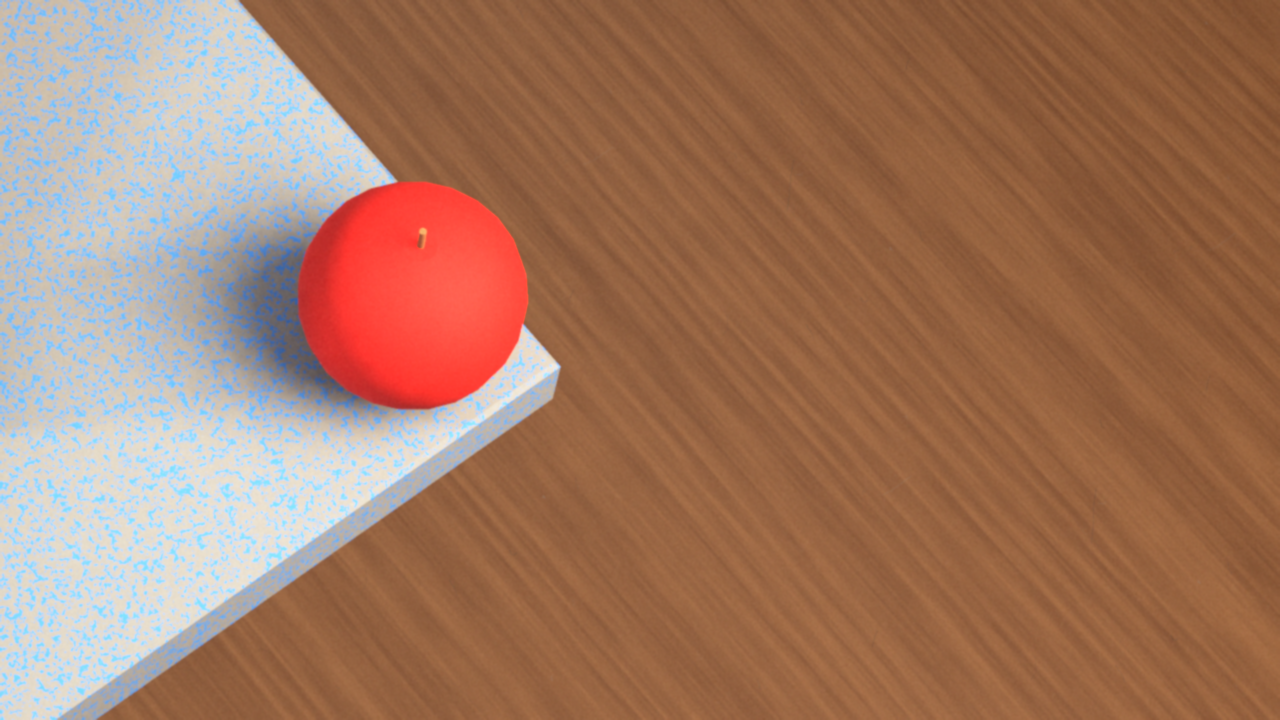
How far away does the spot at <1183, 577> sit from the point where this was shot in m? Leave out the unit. 2.33
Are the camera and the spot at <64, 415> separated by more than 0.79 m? yes
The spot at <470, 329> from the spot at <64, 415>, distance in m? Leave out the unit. 0.15
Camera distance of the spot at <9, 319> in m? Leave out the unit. 1.25
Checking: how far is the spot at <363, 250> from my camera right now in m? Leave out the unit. 1.20
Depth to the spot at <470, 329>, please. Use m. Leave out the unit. 1.21
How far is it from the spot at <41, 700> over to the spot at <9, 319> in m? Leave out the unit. 0.14
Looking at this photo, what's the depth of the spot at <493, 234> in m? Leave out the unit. 1.22
